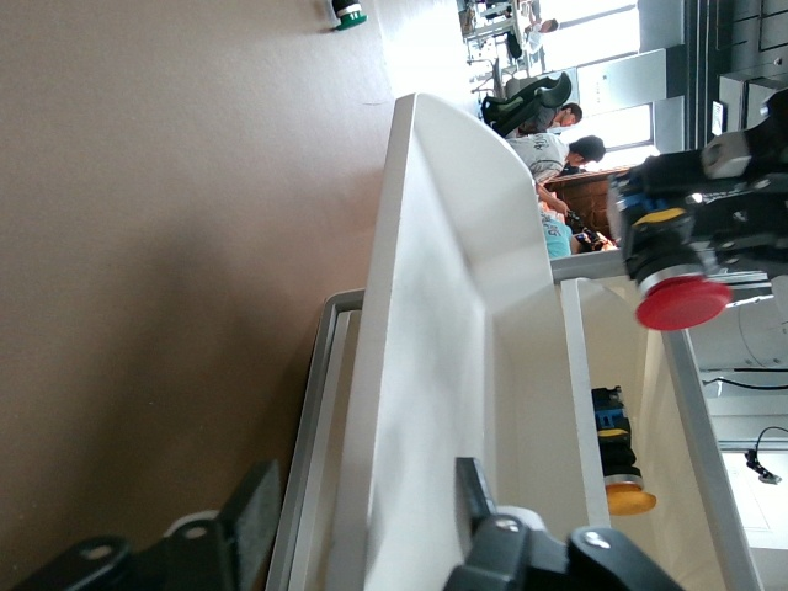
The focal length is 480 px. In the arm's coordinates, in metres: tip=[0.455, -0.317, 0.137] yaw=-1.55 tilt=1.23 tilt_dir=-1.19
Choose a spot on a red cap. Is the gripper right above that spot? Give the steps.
Red cap: at (683, 302)
Going straight down, the gripper lands at: (76, 471)
Gap right in the picture ≈ 0.130 m
Gap up in the picture ≈ 0.079 m
Picture right, in the arm's axes = (cos(yaw), sin(yaw)) = (cos(-1.55), sin(-1.55)) = (0.021, -1.000)
Picture up, in the arm's axes = (-sin(yaw), cos(yaw)) = (1.000, 0.021)
Move = gap right × picture right + gap up × picture up = 0.130 × (0.021, -1.000) + 0.079 × (1.000, 0.021) = (0.082, -0.128) m
New position = tip + move = (0.455, -0.317) + (0.082, -0.128) = (0.537, -0.445) m
Length of the move = √(0.082² + (-0.128)²) = 0.152 m
Lined up (within 0.02 m)? 0.152 ≥ 0.02, so no
